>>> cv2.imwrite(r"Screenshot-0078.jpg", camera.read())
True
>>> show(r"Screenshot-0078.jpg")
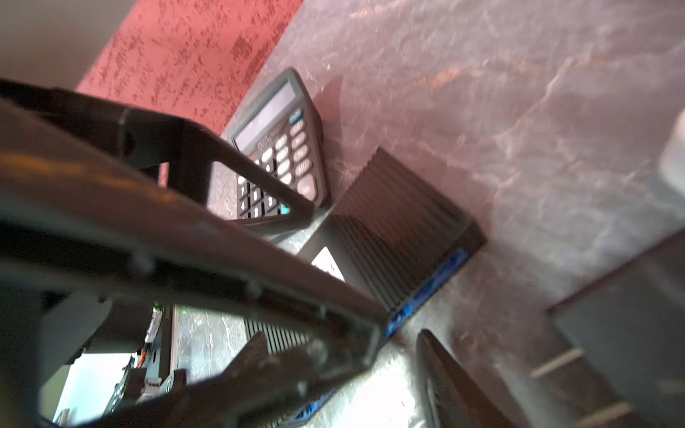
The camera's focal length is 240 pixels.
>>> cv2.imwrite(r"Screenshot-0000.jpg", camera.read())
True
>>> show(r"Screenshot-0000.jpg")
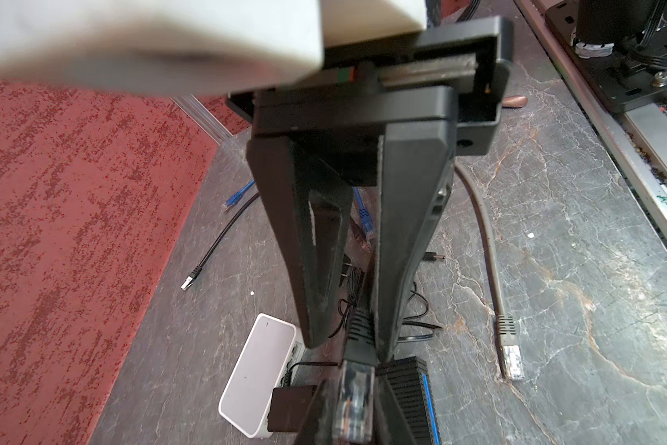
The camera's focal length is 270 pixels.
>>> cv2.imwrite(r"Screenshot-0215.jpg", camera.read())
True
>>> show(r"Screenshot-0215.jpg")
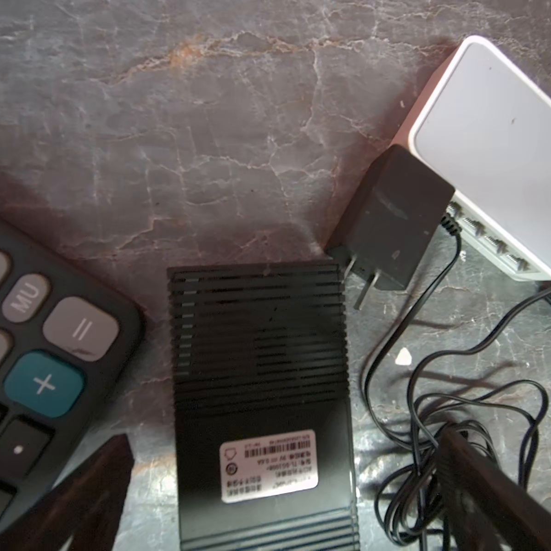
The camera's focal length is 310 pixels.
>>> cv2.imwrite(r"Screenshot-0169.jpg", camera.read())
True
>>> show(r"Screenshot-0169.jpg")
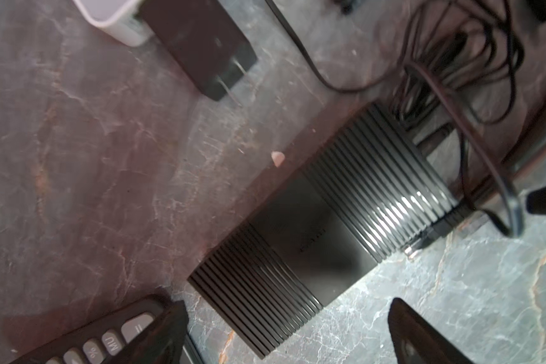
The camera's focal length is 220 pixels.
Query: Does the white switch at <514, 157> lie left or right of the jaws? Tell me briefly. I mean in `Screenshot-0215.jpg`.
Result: Right, judging by the image.
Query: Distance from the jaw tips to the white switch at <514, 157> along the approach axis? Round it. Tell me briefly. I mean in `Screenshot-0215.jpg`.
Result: About 9 centimeters along the axis.
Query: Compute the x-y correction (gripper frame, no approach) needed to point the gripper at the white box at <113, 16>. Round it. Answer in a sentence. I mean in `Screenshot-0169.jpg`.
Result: Shift it 9 centimeters left and 11 centimeters up.
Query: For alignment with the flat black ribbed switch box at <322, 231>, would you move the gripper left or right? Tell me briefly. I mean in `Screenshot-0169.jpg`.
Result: From what I can see, right.
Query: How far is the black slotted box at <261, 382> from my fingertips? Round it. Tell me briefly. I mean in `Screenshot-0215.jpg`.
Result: Looks like 3 centimeters.
